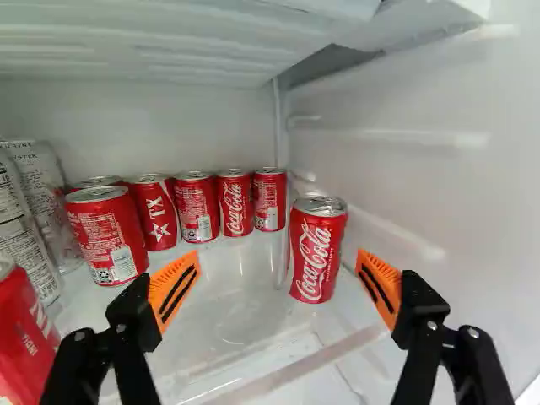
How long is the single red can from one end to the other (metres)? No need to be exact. 0.11m.
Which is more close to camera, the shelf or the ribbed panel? The ribbed panel.
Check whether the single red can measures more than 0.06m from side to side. No.
